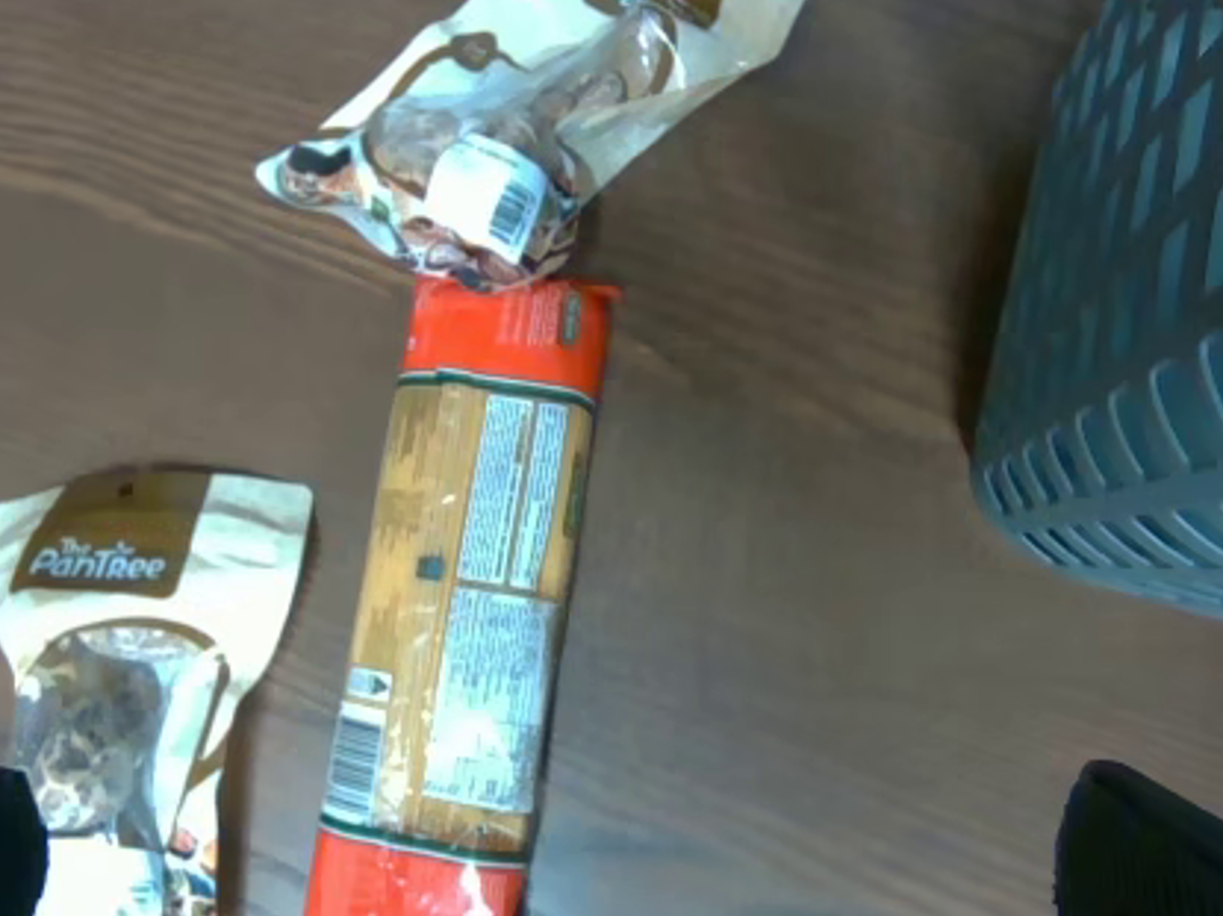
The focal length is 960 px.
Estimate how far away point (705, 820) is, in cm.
38.4
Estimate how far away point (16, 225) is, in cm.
45.8
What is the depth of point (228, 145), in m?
0.453
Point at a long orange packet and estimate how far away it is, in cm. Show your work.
Pixel: (422, 840)
Edges: (357, 620), (555, 651)
Apparent span = sqrt((555 - 357)^2 + (651 - 620)^2) = 200 px
Actual span ≈ 8.0 cm
Depth = focal length * actual span / apparent span = 960 * 8.0 / 200 = 38.4 cm
